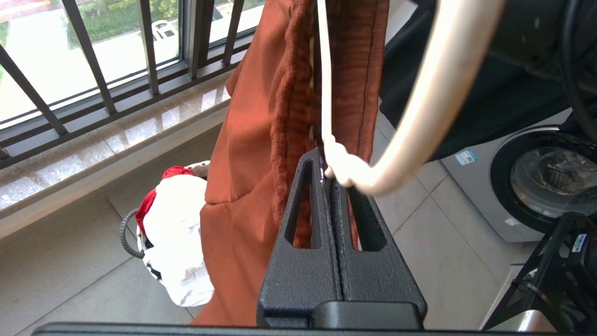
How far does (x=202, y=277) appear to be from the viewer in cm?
79.6

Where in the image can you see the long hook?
(438, 84)

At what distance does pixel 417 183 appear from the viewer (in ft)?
5.115

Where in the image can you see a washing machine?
[546,182]
